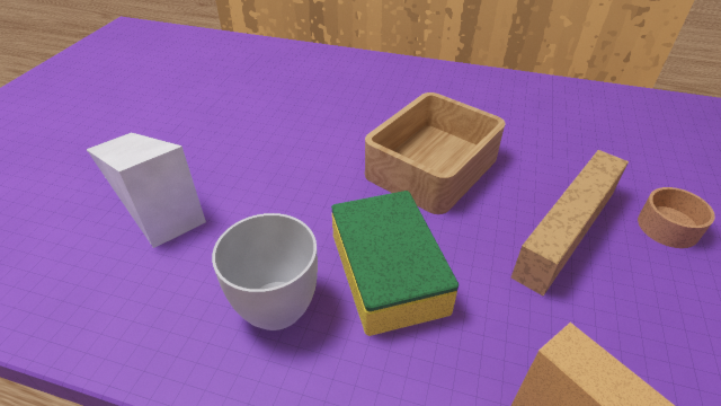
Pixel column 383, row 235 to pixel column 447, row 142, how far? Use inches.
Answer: 7
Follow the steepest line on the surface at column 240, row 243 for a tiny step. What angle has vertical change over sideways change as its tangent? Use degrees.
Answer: 87
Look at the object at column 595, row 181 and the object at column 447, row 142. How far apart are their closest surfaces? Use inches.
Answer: 3
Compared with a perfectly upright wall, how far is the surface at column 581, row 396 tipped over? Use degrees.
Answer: 1
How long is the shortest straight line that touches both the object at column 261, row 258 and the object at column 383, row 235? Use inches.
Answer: 1
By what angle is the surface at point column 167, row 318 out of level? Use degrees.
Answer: 0
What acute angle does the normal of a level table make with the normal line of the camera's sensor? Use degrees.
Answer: 47
